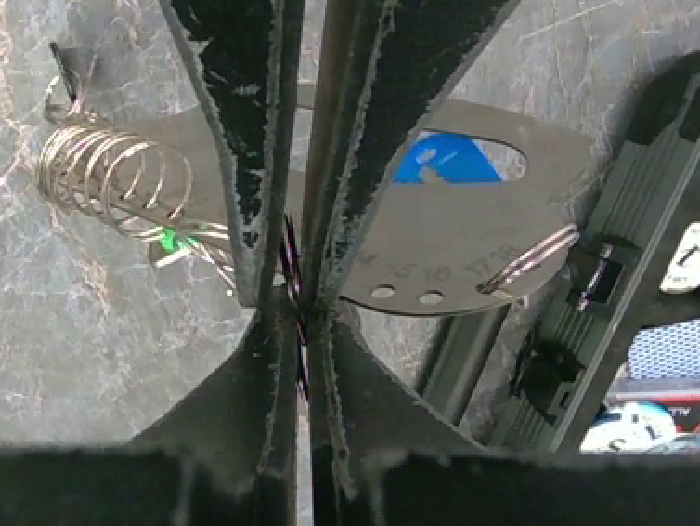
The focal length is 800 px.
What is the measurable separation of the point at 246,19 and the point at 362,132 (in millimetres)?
21

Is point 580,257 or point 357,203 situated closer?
point 357,203

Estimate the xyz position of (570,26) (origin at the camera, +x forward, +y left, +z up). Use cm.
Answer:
(36.4, -10.1, 10.8)

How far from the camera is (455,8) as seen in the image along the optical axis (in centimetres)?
7.7

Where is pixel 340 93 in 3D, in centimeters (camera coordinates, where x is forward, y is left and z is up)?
(9.1, 0.1, 1.9)

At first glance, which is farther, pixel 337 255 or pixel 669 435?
pixel 669 435

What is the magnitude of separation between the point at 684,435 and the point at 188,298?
0.254m

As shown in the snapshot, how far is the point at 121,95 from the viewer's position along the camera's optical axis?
0.314 m

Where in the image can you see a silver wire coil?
(114, 183)

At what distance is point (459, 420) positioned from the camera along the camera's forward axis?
0.415 metres

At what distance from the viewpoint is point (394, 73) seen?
0.277 ft

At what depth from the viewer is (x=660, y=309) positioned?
0.377 meters

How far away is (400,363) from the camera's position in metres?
0.417

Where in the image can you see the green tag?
(173, 246)

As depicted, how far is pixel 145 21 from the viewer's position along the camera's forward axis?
304 millimetres

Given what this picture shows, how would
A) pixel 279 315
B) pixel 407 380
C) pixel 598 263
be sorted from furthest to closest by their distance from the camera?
1. pixel 407 380
2. pixel 598 263
3. pixel 279 315

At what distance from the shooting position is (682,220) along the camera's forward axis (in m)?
0.357

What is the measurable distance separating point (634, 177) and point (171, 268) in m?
0.213

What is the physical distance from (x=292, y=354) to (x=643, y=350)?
12.73 inches
